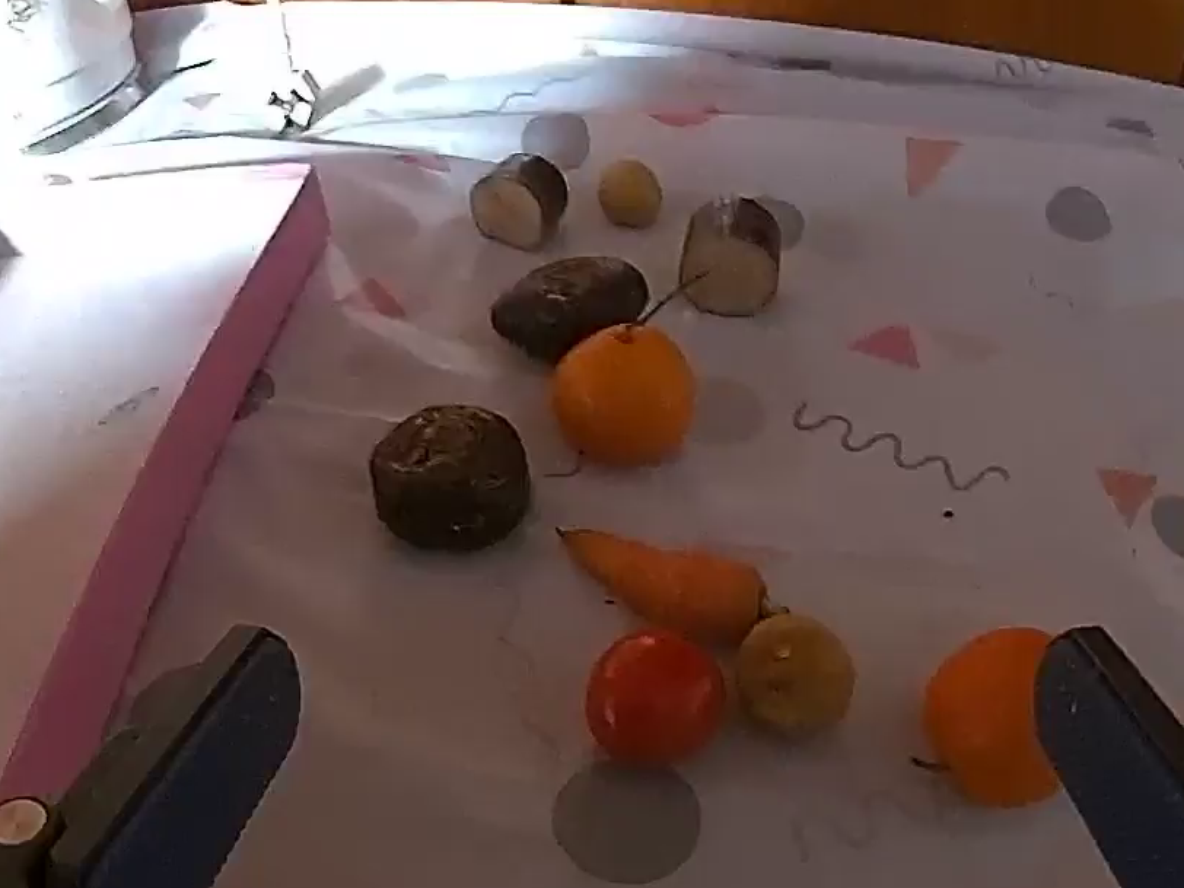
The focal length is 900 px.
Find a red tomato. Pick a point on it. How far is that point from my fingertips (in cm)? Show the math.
Where the fingertips would meet: pixel (672, 607), depth: about 12.9 cm
Red tomato: pixel (655, 693), depth: about 17.4 cm
Ahead = object depth - fingertip depth = 17.4 - 12.9 = 4.5 cm
Right of the fingertips: about -0.3 cm
Down from the fingertips: about 3.1 cm
Distance = sqrt(ahead^2 + right^2 + down^2) = sqrt(4.5^2 + (-0.3)^2 + 3.1^2) = 5.5 cm
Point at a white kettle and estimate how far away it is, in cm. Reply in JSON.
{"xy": [15, 2], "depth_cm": 37.3}
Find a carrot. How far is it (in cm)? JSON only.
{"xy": [696, 594], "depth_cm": 20.4}
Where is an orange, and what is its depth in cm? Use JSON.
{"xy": [979, 693], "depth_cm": 16.5}
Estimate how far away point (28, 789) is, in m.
0.130
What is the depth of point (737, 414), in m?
0.275
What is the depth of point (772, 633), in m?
0.187
